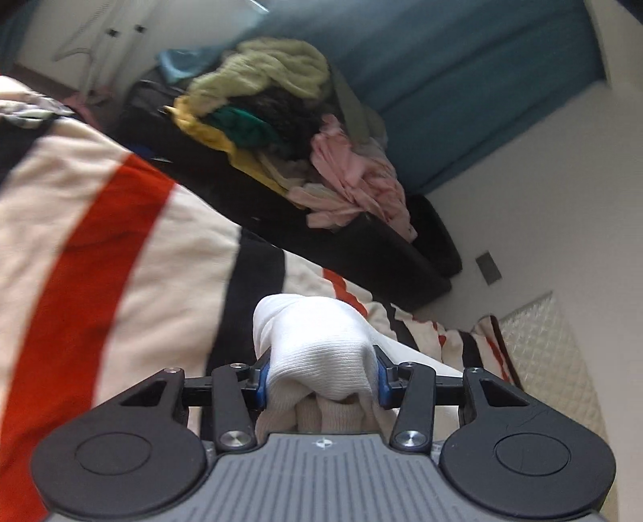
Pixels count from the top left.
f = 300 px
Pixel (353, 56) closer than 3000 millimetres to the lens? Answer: Yes.
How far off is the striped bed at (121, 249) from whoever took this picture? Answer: About 281 millimetres.
